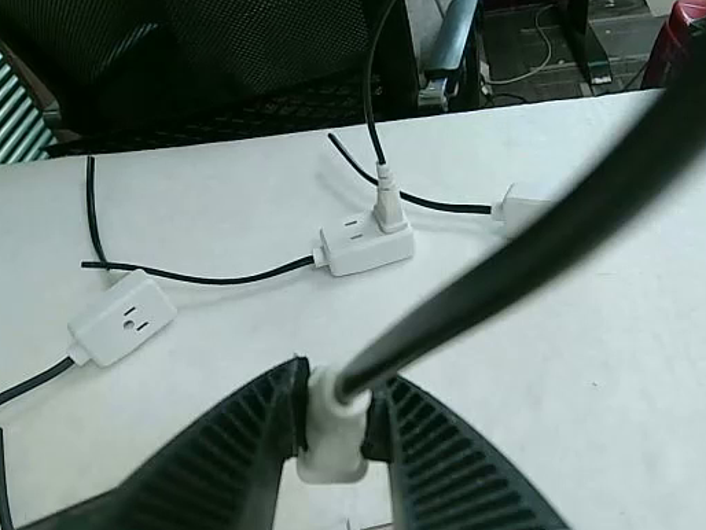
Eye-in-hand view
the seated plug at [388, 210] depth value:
31.0cm
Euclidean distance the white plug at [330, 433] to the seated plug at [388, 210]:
19.9cm
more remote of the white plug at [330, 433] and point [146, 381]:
point [146, 381]
